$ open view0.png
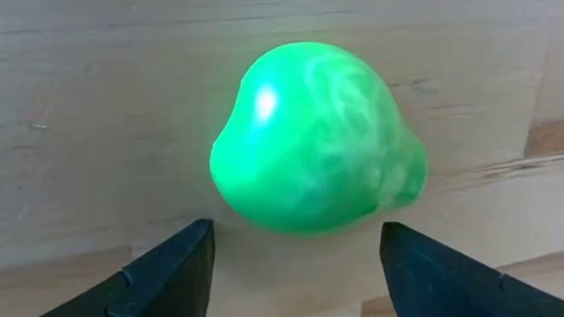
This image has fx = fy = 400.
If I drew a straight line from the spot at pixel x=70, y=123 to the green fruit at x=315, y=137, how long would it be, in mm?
53
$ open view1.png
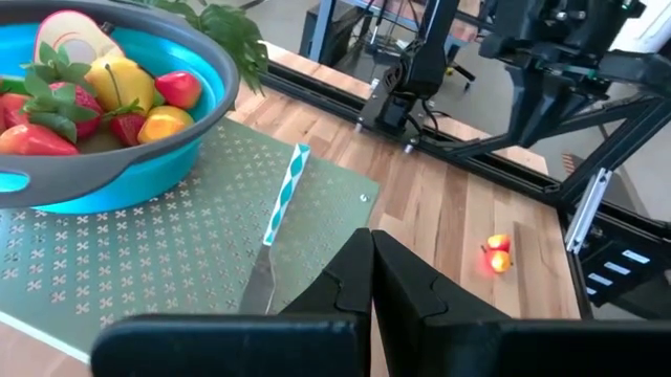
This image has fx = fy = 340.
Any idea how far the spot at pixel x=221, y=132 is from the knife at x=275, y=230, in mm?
130
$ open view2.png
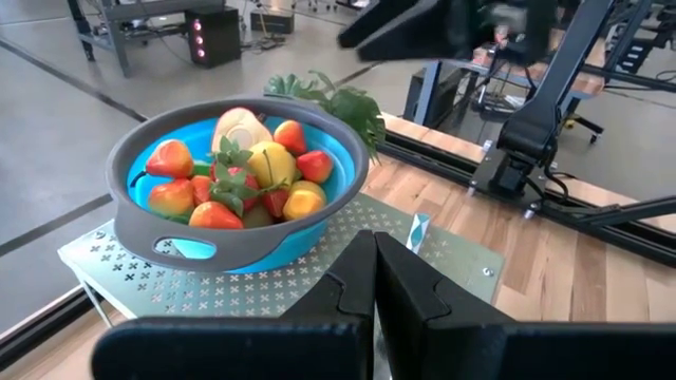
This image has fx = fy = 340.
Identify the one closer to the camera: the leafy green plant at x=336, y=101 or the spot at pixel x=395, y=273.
spot at pixel x=395, y=273
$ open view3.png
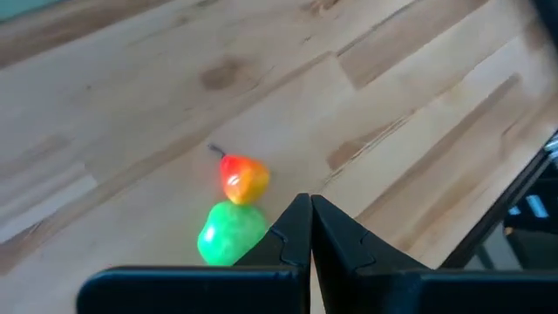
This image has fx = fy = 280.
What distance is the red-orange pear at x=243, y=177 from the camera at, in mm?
182
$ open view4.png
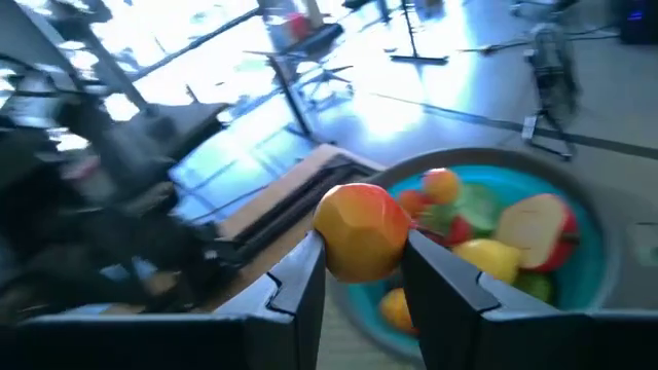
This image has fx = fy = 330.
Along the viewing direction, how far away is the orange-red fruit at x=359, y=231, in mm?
94
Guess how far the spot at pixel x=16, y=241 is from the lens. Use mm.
218
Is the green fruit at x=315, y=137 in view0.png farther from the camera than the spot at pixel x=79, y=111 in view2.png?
No
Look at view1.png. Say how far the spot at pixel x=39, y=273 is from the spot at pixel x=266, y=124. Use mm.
448
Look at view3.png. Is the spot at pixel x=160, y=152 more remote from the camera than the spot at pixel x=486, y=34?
No
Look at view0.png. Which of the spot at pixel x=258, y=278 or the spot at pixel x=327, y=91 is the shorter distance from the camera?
spot at pixel x=327, y=91
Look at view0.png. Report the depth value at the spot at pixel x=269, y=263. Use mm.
116
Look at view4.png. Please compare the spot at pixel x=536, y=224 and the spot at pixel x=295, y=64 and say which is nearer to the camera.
spot at pixel x=536, y=224
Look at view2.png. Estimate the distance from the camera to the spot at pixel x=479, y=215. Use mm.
602
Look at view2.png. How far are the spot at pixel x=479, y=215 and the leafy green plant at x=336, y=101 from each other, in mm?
350
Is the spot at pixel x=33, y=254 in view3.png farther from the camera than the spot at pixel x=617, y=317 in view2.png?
No
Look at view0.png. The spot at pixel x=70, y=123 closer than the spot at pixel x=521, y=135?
Yes
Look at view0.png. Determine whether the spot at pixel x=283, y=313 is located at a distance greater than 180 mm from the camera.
No
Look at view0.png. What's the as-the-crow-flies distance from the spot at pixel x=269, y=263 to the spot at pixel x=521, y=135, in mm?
88
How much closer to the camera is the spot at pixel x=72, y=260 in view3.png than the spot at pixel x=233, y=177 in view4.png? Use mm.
2611
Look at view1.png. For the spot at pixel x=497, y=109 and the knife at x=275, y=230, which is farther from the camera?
spot at pixel x=497, y=109
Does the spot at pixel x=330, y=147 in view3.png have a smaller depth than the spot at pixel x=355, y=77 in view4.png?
Yes
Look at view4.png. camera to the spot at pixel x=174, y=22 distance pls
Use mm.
3132
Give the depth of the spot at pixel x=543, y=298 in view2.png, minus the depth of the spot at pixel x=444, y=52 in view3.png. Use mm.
178
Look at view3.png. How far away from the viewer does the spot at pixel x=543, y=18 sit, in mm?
357
